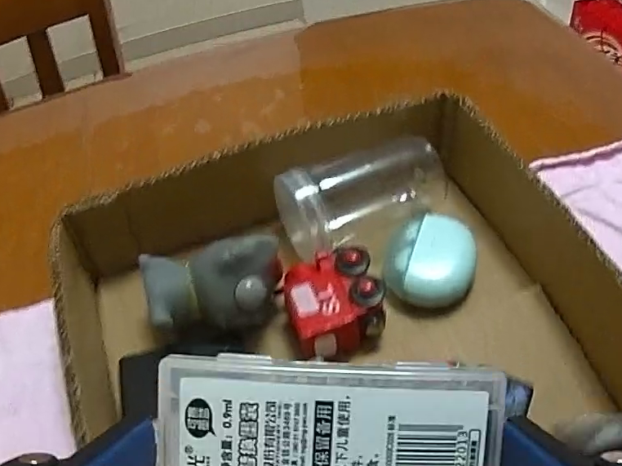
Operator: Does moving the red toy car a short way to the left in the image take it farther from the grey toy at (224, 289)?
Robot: no
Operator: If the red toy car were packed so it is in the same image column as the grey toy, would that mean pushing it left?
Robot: yes
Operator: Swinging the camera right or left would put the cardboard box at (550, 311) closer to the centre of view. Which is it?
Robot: right
